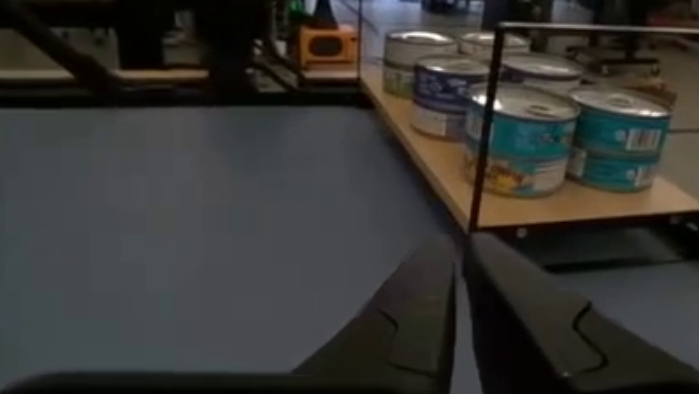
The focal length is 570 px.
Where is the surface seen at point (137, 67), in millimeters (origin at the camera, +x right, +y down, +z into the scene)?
(-427, -264, 1188)

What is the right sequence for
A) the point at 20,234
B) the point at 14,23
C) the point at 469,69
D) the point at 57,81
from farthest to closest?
1. the point at 57,81
2. the point at 14,23
3. the point at 469,69
4. the point at 20,234

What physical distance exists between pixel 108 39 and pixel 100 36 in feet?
0.05

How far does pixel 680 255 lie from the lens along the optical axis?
0.43 meters

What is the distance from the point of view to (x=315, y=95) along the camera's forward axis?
0.74m

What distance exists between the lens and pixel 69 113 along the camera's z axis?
67.4 centimetres

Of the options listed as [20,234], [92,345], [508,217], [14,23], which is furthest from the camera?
[14,23]

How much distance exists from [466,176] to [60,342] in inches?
11.36

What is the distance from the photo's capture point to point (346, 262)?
41.7 cm

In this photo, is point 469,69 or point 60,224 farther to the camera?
point 469,69

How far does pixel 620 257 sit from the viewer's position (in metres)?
0.43

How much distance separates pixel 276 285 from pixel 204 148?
0.26 meters

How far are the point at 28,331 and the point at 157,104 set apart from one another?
41.3cm

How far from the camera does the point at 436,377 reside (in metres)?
0.06

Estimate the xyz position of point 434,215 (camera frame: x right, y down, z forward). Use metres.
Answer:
(0.074, 0.016, 0.486)

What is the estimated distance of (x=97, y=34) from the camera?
1.18 m

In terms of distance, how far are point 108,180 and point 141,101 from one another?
0.21 m

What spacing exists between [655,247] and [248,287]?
31.9cm

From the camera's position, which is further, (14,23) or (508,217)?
(14,23)

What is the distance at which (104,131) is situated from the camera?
2.059 feet

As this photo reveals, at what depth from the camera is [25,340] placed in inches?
13.35

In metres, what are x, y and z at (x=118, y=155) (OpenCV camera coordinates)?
(-0.221, -0.041, 0.572)

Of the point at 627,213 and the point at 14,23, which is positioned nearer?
the point at 627,213
